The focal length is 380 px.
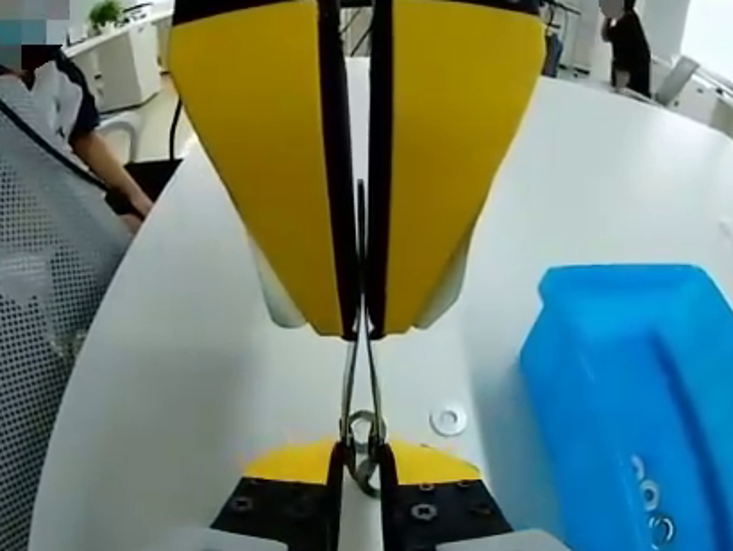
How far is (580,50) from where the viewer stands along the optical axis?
325.6 centimetres

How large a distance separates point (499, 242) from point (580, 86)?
1.936 ft

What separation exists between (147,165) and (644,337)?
91.5cm

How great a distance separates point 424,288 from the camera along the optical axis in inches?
2.06

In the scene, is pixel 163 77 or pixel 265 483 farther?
pixel 163 77

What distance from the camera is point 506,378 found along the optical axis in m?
0.168

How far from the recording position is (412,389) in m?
0.164

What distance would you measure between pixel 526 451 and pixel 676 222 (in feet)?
0.971

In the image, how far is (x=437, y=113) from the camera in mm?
43

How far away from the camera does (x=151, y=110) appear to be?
2.438 metres

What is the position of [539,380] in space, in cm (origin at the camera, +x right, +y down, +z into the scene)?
(7.6, 4.6, 15.1)

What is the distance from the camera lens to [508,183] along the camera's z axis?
0.292 m

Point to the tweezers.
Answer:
[360, 374]

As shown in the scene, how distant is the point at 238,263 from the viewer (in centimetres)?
21.8

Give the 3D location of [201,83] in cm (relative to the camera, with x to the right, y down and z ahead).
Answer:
(-2.1, -2.4, 4.0)

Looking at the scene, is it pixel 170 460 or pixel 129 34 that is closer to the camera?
pixel 170 460

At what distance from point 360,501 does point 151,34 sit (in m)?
3.651
